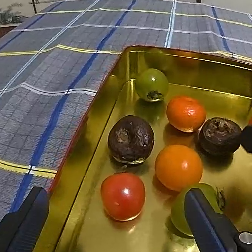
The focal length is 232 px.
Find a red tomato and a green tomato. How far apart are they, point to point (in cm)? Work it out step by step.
Red tomato: at (123, 196), depth ≈ 14.9 cm
Green tomato: at (151, 84), depth ≈ 23.0 cm
Gap across the image ≈ 9.5 cm
Depth gap = 23.0 - 14.9 = 8.1 cm
Straight-line distance = √(gap across the image² + depth gap²) = √(9.5² + 8.1²) = 12.5 cm
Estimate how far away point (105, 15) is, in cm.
46.4
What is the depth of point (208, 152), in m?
0.20
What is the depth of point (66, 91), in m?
0.27
